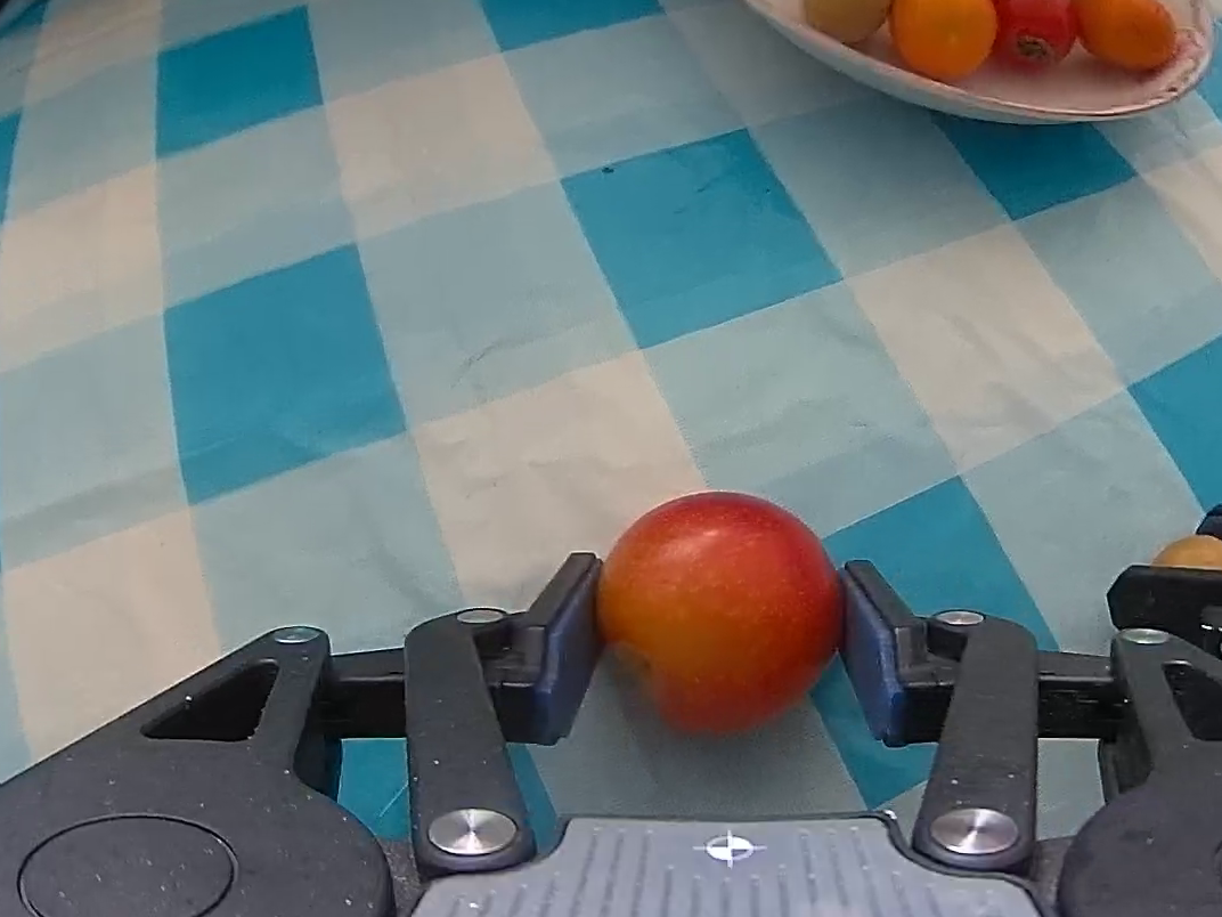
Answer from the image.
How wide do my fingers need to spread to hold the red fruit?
about 0.036 meters

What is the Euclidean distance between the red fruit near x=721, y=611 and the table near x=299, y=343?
about 0.123 meters

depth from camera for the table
about 0.183 meters

